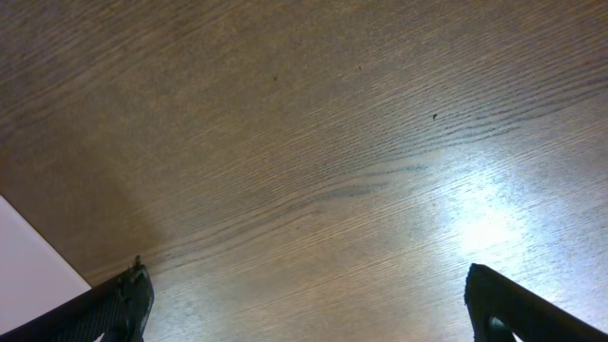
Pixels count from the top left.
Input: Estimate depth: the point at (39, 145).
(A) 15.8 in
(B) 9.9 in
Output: (B) 9.9 in
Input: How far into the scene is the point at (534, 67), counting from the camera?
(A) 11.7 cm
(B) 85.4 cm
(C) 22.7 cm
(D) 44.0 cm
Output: (C) 22.7 cm
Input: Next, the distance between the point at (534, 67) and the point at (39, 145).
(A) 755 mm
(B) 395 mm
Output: (B) 395 mm
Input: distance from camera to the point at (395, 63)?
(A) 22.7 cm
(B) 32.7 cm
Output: (A) 22.7 cm
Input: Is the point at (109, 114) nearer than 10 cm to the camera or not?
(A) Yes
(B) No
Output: (B) No
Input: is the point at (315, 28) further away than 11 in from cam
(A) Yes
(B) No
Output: (B) No
